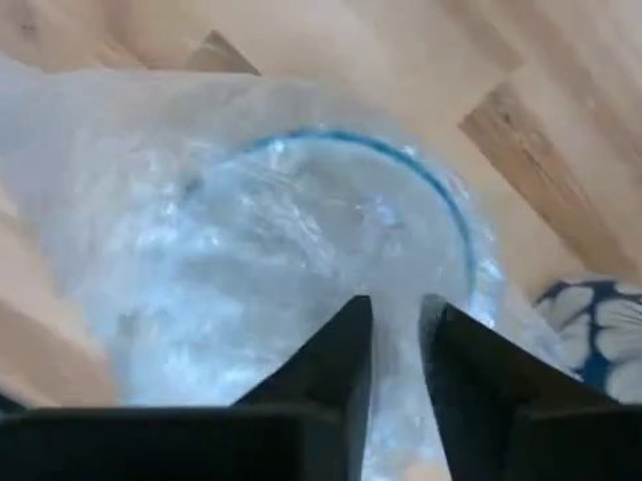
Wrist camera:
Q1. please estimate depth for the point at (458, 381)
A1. Approximately 3.0 inches

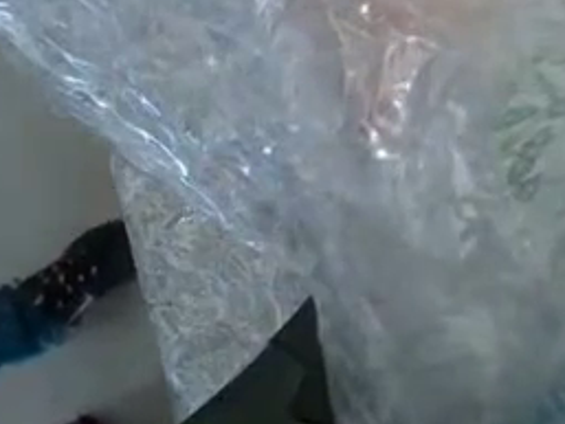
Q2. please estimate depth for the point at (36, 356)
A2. Approximately 48.2 inches

